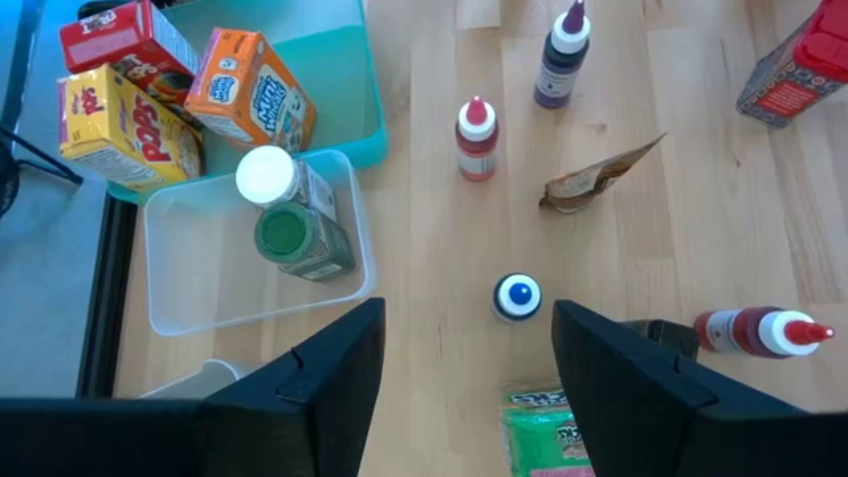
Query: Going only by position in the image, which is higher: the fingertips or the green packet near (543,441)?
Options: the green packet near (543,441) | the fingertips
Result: the fingertips
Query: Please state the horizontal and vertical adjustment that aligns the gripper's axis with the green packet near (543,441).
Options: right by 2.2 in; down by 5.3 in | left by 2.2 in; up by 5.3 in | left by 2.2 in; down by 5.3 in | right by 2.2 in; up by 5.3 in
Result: right by 2.2 in; down by 5.3 in
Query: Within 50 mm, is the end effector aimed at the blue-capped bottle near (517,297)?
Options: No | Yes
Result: No
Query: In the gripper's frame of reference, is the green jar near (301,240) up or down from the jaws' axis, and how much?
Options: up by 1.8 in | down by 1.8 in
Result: down by 1.8 in
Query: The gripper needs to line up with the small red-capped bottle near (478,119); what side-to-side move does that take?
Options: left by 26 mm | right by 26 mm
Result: right by 26 mm
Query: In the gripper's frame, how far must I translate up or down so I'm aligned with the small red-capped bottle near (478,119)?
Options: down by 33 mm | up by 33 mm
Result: up by 33 mm
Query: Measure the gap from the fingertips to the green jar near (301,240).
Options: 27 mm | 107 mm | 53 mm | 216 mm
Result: 216 mm
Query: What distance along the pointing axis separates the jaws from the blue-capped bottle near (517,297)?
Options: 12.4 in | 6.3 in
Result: 6.3 in
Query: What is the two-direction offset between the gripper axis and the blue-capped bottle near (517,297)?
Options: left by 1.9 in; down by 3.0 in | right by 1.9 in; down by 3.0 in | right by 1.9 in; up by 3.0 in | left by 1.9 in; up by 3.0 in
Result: right by 1.9 in; down by 3.0 in
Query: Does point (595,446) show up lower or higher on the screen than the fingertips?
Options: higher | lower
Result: lower
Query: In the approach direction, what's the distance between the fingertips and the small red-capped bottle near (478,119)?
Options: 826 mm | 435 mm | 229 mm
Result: 229 mm
